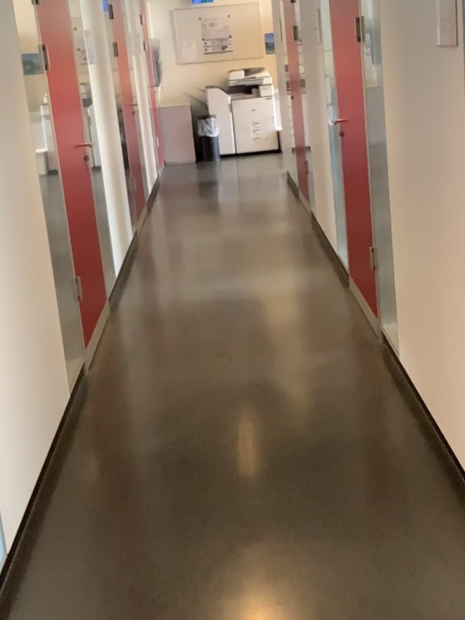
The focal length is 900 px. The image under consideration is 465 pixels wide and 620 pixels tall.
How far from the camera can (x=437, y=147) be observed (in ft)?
9.89

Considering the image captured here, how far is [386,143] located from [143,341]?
6.41 feet

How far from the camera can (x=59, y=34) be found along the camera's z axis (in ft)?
15.9

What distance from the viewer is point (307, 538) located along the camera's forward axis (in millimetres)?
2923

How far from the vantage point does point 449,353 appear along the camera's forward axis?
3129 mm

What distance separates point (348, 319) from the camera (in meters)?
4.98

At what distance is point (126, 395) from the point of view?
4.24 m

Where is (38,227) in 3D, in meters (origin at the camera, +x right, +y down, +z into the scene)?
(-0.82, -0.35, 3.80)

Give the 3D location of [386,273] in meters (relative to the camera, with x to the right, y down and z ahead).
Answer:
(0.70, -0.16, 4.03)

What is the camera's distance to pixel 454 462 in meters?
3.22

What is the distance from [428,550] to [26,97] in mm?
2379

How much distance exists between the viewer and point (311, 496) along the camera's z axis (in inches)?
125

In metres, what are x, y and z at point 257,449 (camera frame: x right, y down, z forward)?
(0.10, 0.54, 3.55)

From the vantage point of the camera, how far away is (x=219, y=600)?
2.66 metres
